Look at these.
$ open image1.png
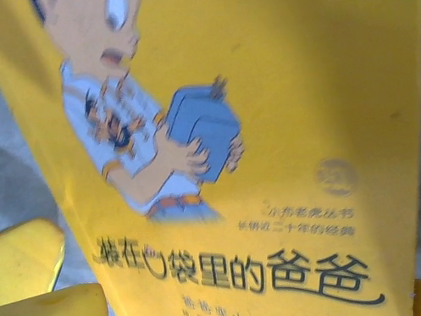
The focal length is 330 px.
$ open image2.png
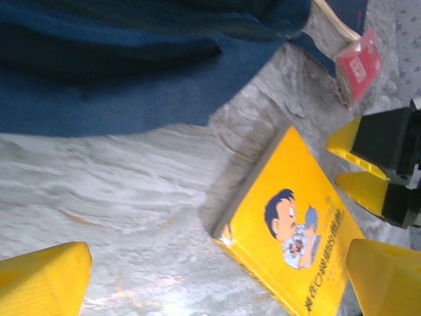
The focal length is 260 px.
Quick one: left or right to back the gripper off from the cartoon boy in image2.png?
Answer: left
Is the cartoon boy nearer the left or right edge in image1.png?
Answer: left
